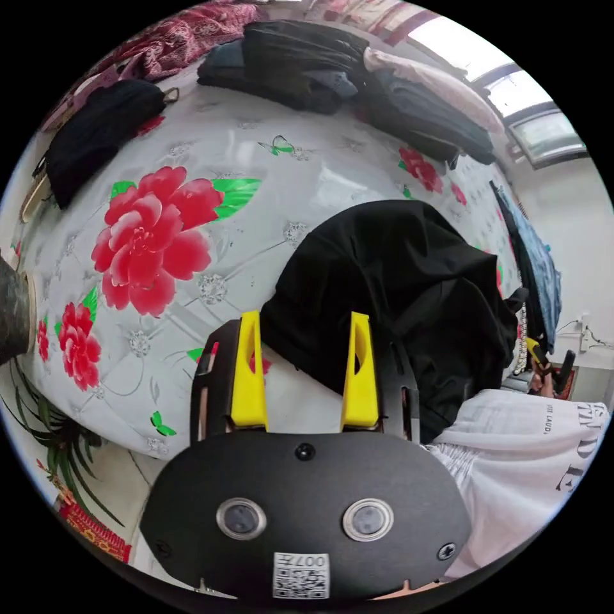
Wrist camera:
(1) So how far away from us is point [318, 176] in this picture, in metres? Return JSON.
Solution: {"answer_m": 0.20}
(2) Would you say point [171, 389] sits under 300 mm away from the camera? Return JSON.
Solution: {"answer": true}
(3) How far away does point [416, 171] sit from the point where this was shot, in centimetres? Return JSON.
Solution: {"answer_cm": 26}
